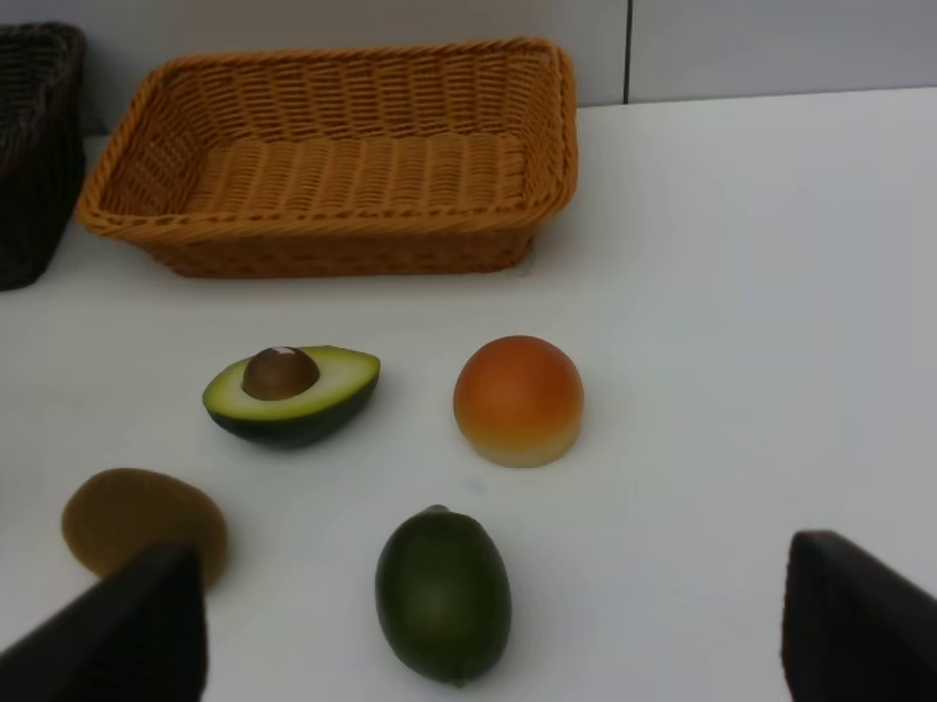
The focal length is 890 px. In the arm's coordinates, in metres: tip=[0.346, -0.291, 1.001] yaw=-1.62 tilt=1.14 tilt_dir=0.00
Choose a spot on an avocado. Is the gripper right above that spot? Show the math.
Avocado: at (295, 392)
Spot straight below the gripper: below the image
Offset right in the image ≈ -0.103 m
Offset up in the image ≈ 0.231 m
Image right, in the arm's axes = (cos(yaw), sin(yaw)) = (cos(-1.62), sin(-1.62)) = (-0.049, -0.999)
Image up, in the arm's axes = (-sin(yaw), cos(yaw)) = (0.999, -0.049)
Move = offset right × image right + offset up × image up = -0.103 × (-0.049, -0.999) + 0.231 × (0.999, -0.049) = (0.236, 0.092) m
Goal = tip + move = (0.346, -0.291) + (0.236, 0.092) = (0.582, -0.199) m
Length of the move = √(0.236² + 0.092²) = 0.253 m
Lined up (within 0.02 m)? 0.253 ≥ 0.02, so no
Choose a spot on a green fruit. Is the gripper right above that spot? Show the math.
Green fruit: at (445, 593)
Spot straight below the gripper: below the image
Offset right in the image ≈ -0.025 m
Offset up in the image ≈ 0.109 m
Image right, in the arm's axes = (cos(yaw), sin(yaw)) = (cos(-1.62), sin(-1.62)) = (-0.049, -0.999)
Image up, in the arm's axes = (-sin(yaw), cos(yaw)) = (0.999, -0.049)
Move = offset right × image right + offset up × image up = -0.025 × (-0.049, -0.999) + 0.109 × (0.999, -0.049) = (0.110, 0.020) m
Goal = tip + move = (0.346, -0.291) + (0.110, 0.020) = (0.456, -0.271) m
Length of the move = √(0.110² + 0.020²) = 0.112 m
Lined up (within 0.02 m)? 0.112 ≥ 0.02, so no
